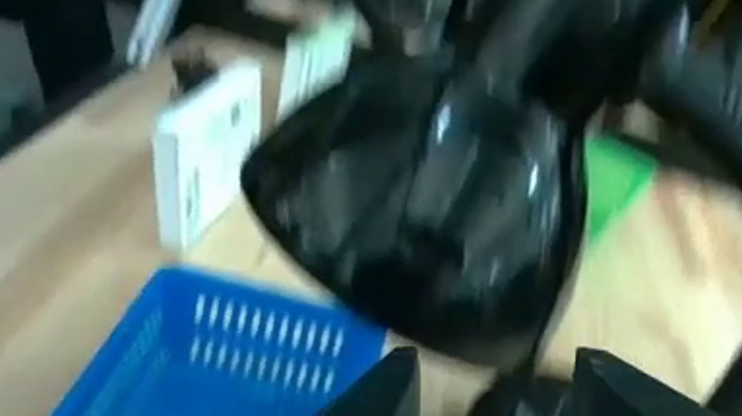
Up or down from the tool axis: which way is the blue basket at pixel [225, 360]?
You'd move down.
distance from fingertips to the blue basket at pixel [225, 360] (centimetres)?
About 25.0 centimetres straight-line.
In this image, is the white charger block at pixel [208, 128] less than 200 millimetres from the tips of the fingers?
no
